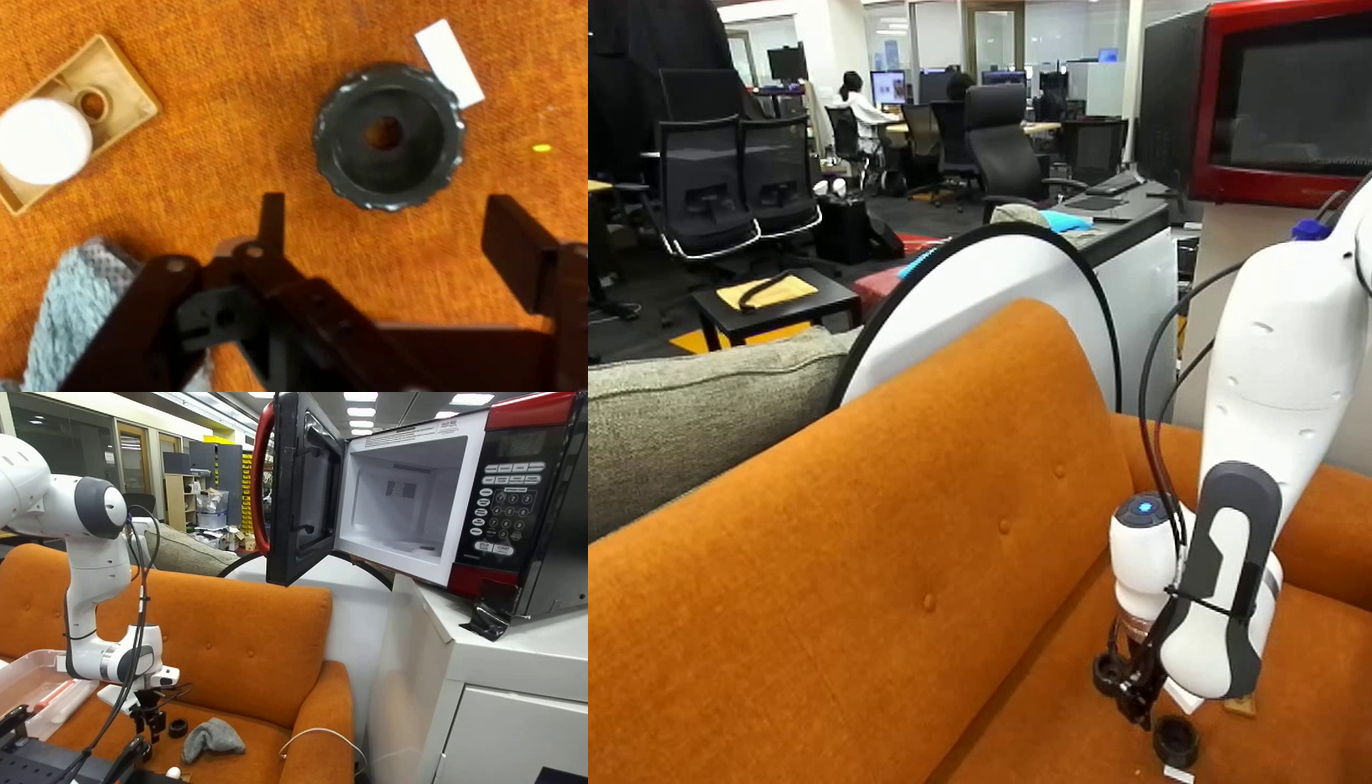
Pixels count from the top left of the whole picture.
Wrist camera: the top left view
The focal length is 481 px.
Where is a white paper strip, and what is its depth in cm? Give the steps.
Position in the image: (449, 63)
Opposite edges: (429, 25), (469, 106)
Span in the image = sqrt((469 - 429)^2 + (106 - 25)^2) = 90 px
Real span ≈ 3.9 cm
Depth = focal length * real span / span in the image = 481 * 3.9 / 90 = 20.8 cm
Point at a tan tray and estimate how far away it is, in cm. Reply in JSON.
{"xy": [119, 76], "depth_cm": 22.2}
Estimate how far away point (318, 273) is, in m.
0.239
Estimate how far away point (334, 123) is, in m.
0.199
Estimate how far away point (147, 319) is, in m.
0.095
